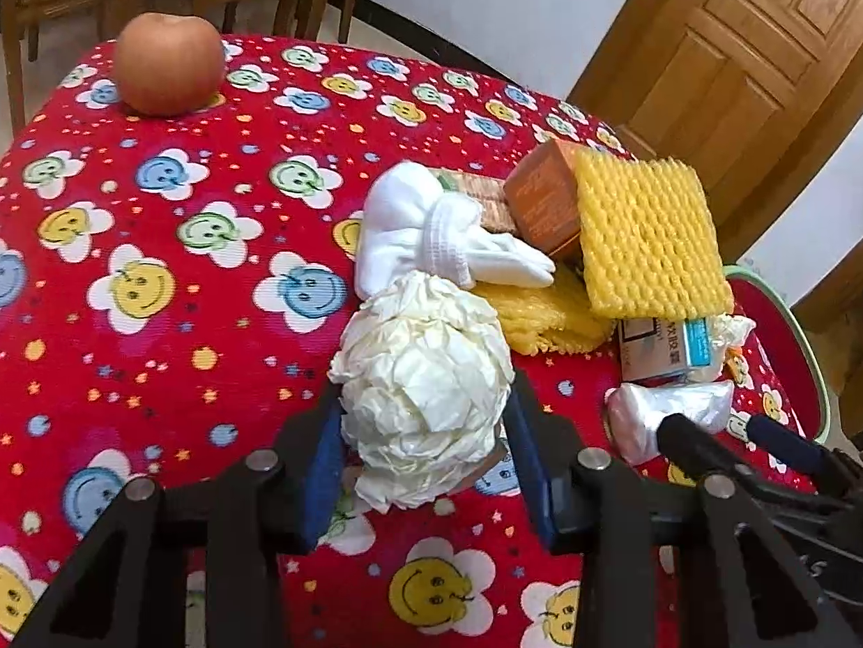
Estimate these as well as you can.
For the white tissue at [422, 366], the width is 0.044m.
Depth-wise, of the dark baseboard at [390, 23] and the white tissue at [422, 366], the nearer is the white tissue.
